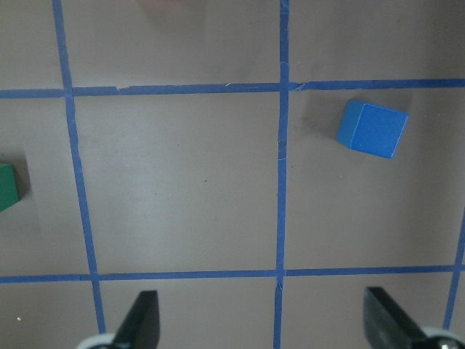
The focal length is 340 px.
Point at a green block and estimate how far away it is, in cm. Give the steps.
Position in the image: (9, 193)
Opposite edges: (9, 164), (9, 206)
Apparent size = 206 − 164 = 42 px
True size ≈ 5.0 cm
Depth = focal length × true size ÷ apparent size = 340 × 5.0 ÷ 42 = 40.5 cm
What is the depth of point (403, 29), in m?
0.368
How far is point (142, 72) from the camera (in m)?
0.378
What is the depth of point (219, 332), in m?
0.474
